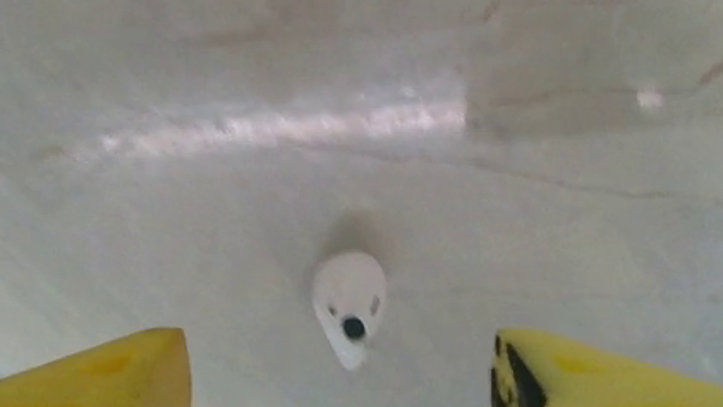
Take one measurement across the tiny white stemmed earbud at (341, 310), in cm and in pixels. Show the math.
Physical span ≈ 1.4 cm
Opposite edges: (315, 310), (385, 310)
Span in pixels = 385 - 315 = 70 px
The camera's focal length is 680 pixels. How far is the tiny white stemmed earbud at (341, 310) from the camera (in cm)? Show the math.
Depth = focal length * physical span / span in pixels = 680 * 1.4 / 70 = 13.6 cm
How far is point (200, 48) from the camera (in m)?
0.111
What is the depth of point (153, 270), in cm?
13.8
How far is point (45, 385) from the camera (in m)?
0.073
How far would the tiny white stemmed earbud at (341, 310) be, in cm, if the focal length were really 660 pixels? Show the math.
Depth = focal length * physical span / span in pixels = 660 * 1.4 / 70 = 13.2 cm
